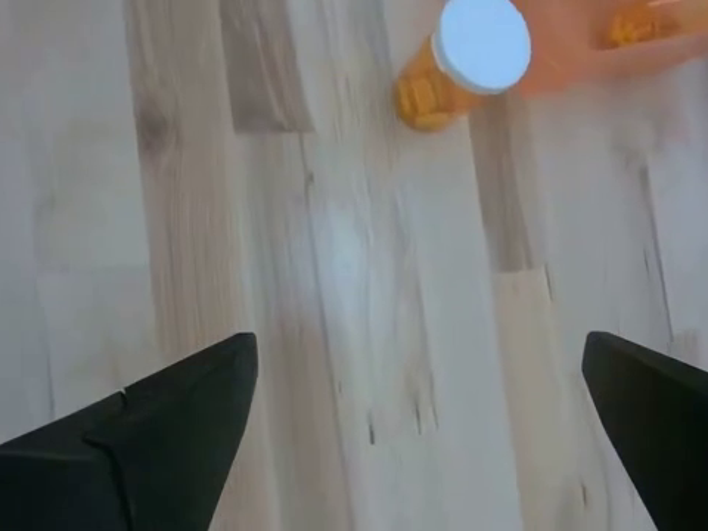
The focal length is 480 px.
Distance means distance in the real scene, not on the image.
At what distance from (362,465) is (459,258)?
0.122 metres

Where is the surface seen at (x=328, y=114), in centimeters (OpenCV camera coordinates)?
(-1.3, -8.0, 25.2)

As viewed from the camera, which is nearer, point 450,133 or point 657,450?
point 657,450

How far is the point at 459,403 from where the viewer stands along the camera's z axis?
0.848 feet

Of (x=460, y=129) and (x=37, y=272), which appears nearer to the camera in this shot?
(x=37, y=272)

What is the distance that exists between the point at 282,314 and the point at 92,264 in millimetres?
88

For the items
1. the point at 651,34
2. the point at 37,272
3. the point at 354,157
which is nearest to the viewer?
the point at 37,272

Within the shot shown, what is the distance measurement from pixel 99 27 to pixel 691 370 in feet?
0.862

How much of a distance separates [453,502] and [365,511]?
0.050 metres

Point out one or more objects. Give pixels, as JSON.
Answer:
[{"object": "basket", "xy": [670, 36]}]

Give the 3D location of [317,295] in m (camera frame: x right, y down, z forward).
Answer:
(-0.018, 0.015, 0.242)

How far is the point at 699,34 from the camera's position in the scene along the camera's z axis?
0.817 feet

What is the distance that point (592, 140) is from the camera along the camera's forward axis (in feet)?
0.980

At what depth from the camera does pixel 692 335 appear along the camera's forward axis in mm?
309

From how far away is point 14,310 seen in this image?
20.7 centimetres

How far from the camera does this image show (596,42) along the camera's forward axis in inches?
11.85

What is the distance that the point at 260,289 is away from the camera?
235 mm

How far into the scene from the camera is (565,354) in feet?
0.919
